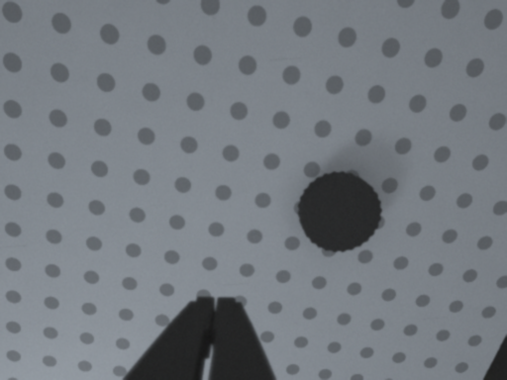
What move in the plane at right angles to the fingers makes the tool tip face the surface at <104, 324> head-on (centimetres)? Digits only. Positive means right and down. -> [-9.6, 9.4]
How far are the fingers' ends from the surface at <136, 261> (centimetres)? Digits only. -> 13.2
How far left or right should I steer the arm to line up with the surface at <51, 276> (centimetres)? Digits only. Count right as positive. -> -12.7
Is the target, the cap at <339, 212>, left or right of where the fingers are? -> right
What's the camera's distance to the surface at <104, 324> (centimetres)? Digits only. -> 23.2
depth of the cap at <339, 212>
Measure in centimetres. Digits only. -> 19.7
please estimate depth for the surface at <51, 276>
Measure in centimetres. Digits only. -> 22.0
